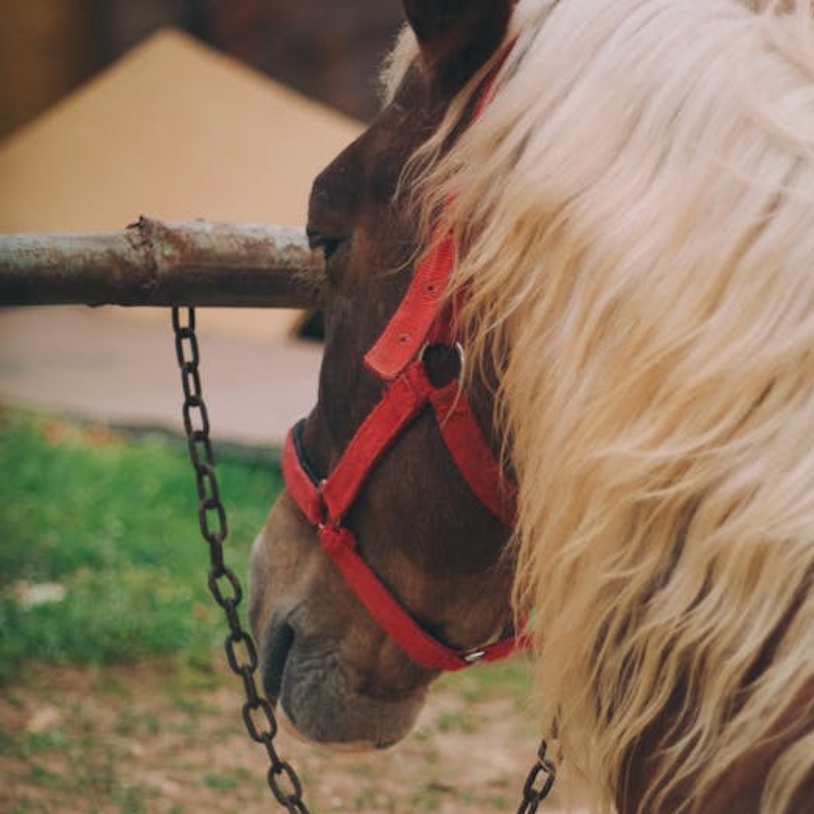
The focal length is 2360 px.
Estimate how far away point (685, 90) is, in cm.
147.9
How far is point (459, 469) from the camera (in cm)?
159.7
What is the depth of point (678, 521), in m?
1.430
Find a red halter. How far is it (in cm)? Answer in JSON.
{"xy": [378, 438], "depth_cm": 162.4}
